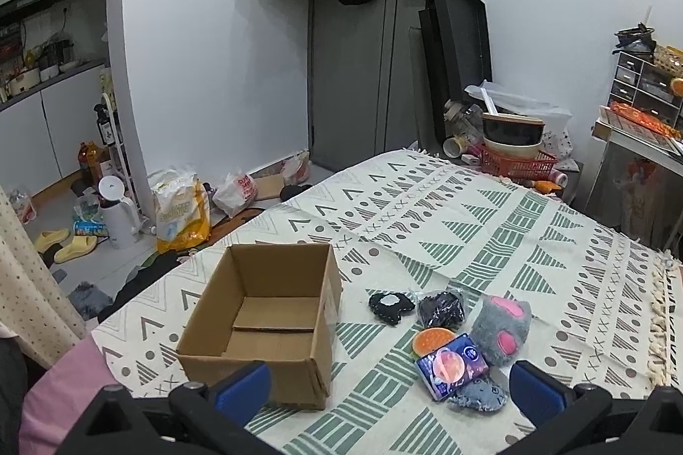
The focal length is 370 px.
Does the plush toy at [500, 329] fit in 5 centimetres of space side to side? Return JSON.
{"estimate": false}

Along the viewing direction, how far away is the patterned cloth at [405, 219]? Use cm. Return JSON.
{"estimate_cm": 69.3}

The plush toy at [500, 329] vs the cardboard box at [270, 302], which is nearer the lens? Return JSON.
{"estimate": "plush toy"}

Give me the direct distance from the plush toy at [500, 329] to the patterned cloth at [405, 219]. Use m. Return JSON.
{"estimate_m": 0.352}

